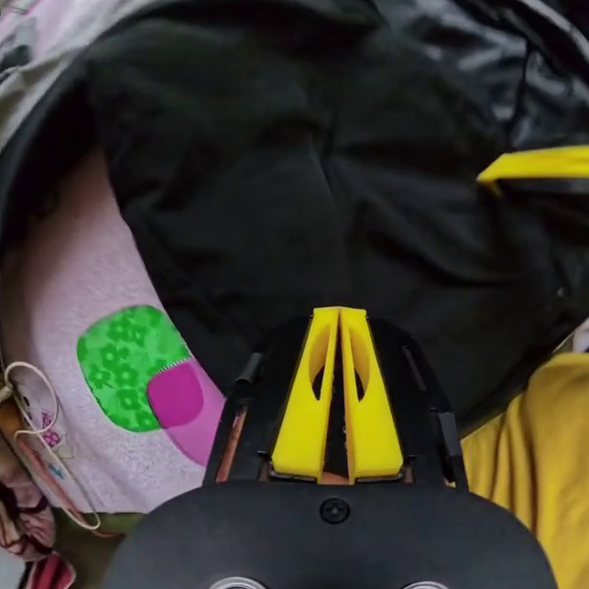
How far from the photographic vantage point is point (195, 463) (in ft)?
0.739

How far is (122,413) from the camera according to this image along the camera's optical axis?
21.8 cm

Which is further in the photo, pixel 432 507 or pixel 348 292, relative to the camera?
pixel 348 292

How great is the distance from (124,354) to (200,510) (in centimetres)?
21.9

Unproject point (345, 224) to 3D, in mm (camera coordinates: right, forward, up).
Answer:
(38, 188, 53)

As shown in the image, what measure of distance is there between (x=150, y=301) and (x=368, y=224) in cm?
19.0

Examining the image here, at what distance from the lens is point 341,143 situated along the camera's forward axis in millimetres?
180

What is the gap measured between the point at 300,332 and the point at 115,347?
8.10 inches

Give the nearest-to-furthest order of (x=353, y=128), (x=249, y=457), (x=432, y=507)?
1. (x=432, y=507)
2. (x=249, y=457)
3. (x=353, y=128)

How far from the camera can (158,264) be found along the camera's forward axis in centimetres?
19.8

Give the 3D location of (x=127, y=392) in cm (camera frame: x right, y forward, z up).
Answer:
(-16.8, 21.6, -9.2)

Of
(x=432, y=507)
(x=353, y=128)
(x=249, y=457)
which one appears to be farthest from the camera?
(x=353, y=128)

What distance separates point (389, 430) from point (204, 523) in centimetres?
5.5

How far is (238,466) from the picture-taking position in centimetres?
5.9

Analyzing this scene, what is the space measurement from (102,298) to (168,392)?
0.107 metres

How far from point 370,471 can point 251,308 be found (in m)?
0.151

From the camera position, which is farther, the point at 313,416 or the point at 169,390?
the point at 169,390

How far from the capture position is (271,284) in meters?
0.191

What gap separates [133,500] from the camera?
23.1 cm

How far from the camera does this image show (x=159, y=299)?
0.206m

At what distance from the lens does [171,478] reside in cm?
22.7

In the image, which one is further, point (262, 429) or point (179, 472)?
point (179, 472)

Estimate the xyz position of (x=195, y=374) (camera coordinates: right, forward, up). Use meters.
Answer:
(-0.089, 0.214, -0.068)
